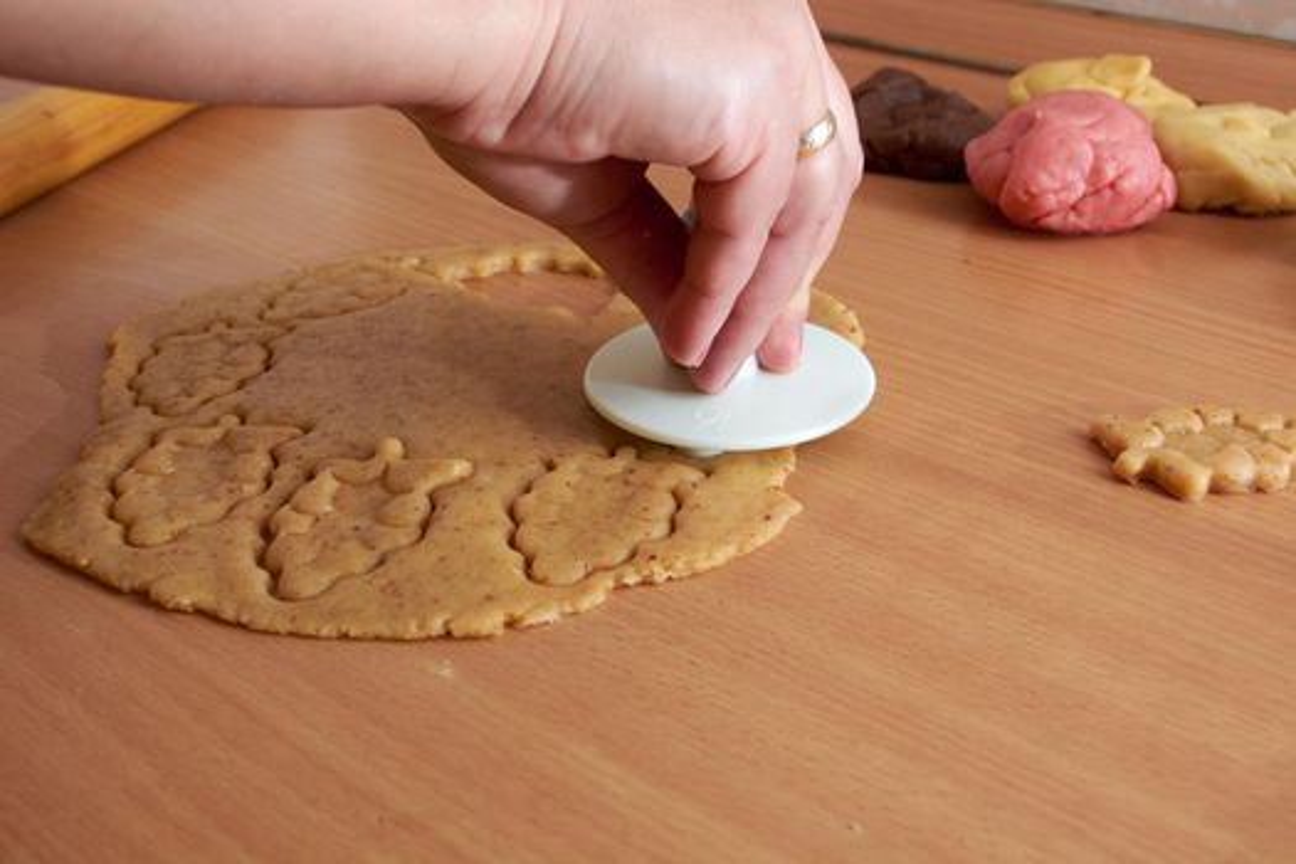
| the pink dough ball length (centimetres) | 6.9 |
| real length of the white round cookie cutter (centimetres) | 8.0 |
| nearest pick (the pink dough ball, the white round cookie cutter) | white round cookie cutter |
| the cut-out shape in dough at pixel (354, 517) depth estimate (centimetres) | 64.9 |
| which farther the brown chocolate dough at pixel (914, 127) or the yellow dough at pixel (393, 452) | brown chocolate dough |
